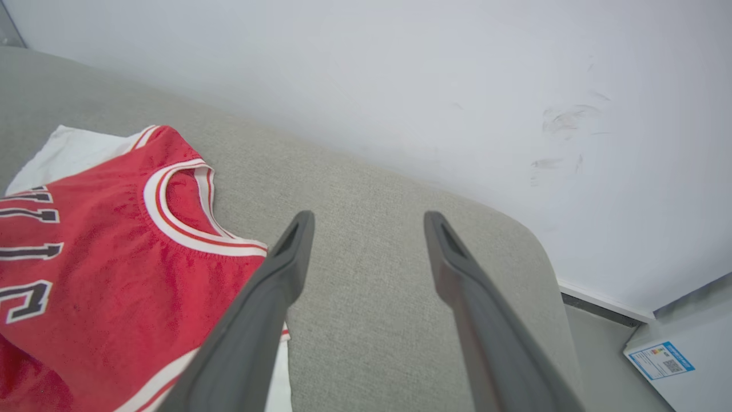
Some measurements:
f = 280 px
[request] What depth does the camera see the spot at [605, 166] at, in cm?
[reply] Maybe 51.0 cm.
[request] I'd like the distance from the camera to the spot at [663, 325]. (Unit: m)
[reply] Somewhere near 0.664 m.
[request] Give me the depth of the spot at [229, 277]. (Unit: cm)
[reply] It's about 24.0 cm away.
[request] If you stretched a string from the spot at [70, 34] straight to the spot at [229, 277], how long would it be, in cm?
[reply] Just about 88.9 cm.
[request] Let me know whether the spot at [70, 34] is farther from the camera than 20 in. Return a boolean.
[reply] True
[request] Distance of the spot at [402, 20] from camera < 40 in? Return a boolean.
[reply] True
